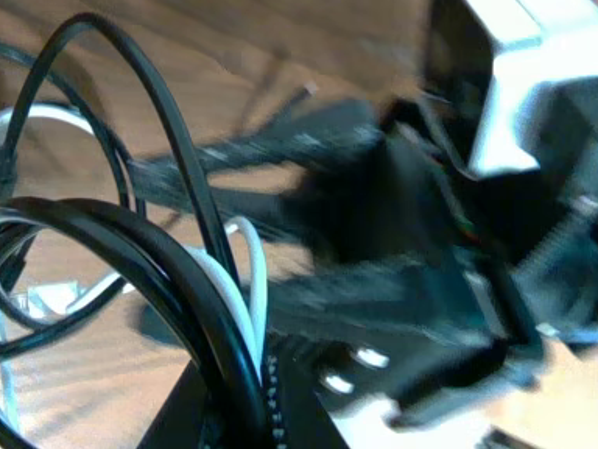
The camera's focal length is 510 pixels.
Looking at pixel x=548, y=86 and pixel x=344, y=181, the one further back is pixel x=344, y=181.
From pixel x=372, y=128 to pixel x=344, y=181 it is 2.2 centimetres.
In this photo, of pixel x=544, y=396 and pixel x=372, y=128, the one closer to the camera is pixel x=372, y=128.
